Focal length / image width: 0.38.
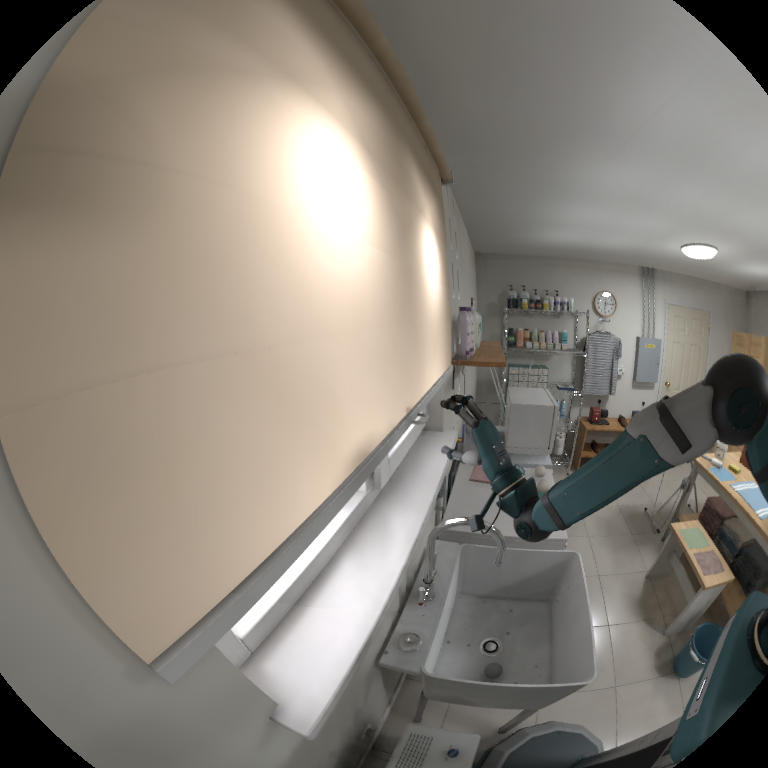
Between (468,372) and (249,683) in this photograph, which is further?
(468,372)

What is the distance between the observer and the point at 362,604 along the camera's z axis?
0.394 metres

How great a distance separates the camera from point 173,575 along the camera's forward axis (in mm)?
120

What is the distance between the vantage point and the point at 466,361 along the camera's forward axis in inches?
45.91

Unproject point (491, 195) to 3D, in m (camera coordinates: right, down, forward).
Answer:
(0.608, -1.067, 1.321)

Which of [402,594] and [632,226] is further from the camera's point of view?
[632,226]

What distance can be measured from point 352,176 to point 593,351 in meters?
3.261

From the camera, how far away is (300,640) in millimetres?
312

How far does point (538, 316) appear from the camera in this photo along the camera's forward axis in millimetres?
2876

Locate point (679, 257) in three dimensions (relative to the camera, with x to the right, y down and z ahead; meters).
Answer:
(2.792, -1.195, 1.511)

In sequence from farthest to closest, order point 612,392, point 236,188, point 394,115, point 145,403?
1. point 612,392
2. point 394,115
3. point 236,188
4. point 145,403

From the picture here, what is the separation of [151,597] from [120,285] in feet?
0.592

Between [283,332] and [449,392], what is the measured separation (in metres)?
1.074

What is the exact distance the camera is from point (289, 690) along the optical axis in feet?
0.722

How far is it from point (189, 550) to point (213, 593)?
0.152 feet

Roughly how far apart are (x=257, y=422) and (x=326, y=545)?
40.0 centimetres

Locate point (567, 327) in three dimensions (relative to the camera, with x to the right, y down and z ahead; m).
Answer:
(2.067, -0.637, 2.772)

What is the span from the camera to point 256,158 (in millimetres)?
167

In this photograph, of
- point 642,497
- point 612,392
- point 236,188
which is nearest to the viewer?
point 236,188

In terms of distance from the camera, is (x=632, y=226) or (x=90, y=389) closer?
(x=90, y=389)

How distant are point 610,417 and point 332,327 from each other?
375.9 cm

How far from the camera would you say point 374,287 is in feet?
1.308

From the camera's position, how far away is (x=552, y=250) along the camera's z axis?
2.383m
